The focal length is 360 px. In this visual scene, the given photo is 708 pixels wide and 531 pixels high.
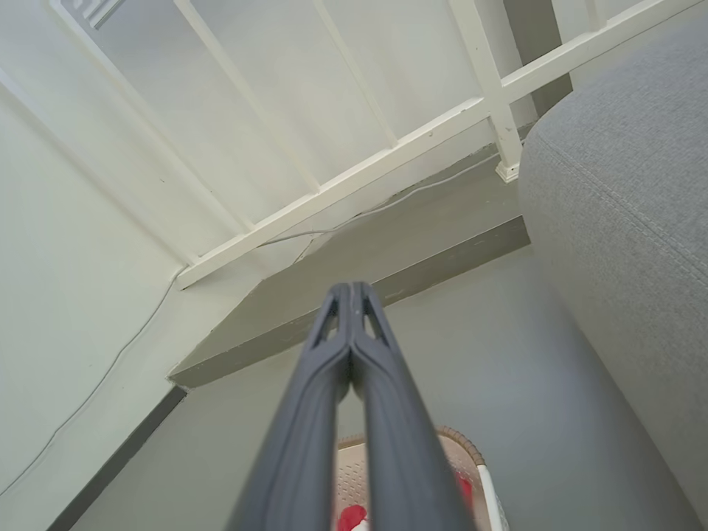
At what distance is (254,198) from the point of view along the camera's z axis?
3.443ft

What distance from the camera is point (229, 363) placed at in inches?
36.58

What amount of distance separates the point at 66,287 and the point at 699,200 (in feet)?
3.428

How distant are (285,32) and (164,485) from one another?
1069 mm

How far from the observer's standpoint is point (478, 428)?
0.521m

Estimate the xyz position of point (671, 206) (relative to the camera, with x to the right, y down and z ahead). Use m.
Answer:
(0.202, -0.038, 0.232)

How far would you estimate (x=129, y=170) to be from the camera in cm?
84.0

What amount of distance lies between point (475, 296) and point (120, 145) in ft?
2.829

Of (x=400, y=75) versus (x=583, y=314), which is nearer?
(x=583, y=314)

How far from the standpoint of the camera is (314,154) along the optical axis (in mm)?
970

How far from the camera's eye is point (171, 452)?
857mm

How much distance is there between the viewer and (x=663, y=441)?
288 millimetres

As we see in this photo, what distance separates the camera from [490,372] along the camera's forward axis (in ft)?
1.882

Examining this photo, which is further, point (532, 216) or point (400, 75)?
point (400, 75)

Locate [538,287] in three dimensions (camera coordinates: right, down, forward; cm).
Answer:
(32.0, 3.8, 63.7)

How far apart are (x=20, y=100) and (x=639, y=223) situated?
1026 millimetres

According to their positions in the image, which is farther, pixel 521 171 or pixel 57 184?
pixel 57 184

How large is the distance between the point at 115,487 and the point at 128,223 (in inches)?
26.31

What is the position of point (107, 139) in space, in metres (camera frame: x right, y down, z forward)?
(-0.572, -0.294, 0.803)

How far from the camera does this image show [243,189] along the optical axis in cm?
104.2

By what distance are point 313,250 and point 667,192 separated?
864 millimetres
